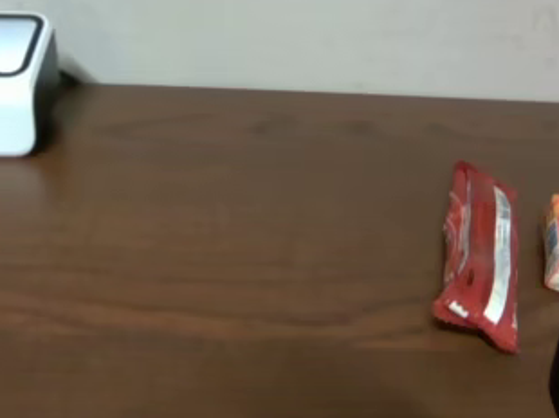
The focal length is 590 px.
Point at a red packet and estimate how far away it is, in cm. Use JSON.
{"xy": [473, 305], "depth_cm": 32.0}
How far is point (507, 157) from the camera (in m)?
0.51
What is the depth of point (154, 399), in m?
0.29
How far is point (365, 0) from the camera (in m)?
0.57
